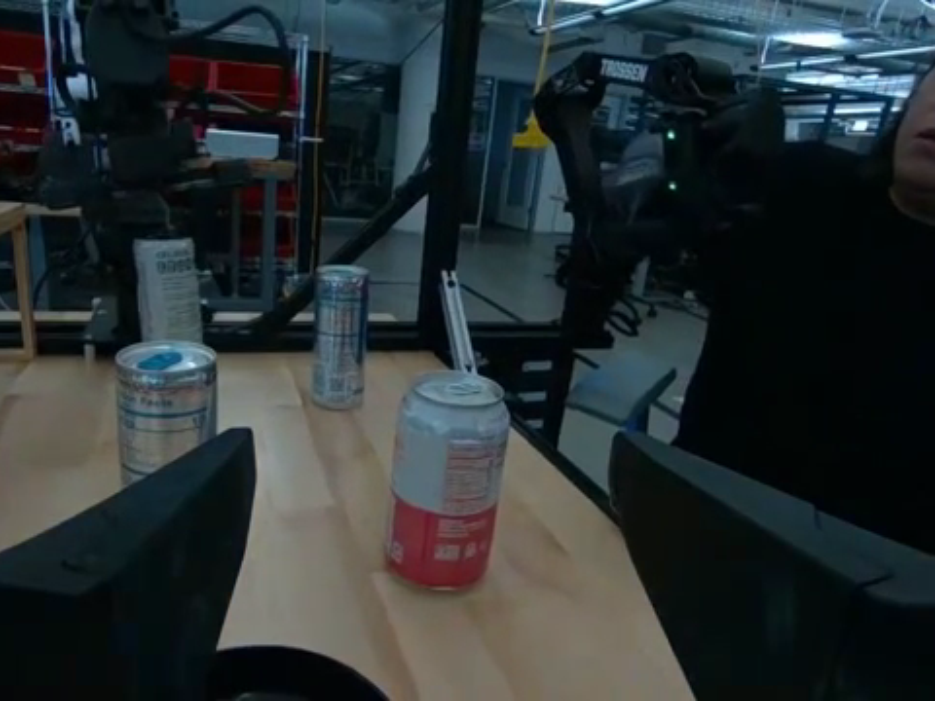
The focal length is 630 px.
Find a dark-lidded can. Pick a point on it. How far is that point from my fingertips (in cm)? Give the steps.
Where the fingertips would meet: pixel (450, 467), depth ≈ 11.0 cm
Dark-lidded can: pixel (341, 283), depth ≈ 60.1 cm
Forward = object depth - fingertip depth = 60.1 - 11.0 = 49.1 cm
Right of the fingertips ≈ -5.8 cm
Down from the fingertips ≈ -8.9 cm
Distance = √(forward² + right² + down²) = √(49.1² + (-5.8)² + (-8.9)²) = 50.2 cm
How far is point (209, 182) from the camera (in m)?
0.571
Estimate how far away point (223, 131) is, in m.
2.581
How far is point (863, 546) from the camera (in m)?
0.067
